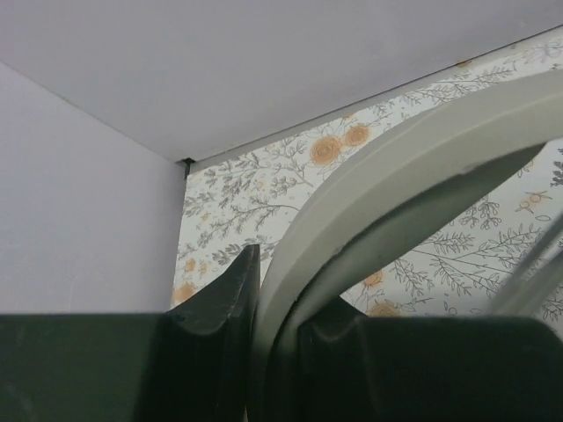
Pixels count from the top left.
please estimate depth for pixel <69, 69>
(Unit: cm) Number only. 40.3
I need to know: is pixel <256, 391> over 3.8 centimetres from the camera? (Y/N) Y.
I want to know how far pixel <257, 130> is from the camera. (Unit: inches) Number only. 19.5
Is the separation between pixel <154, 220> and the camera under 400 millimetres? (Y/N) N.
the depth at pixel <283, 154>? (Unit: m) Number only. 0.449
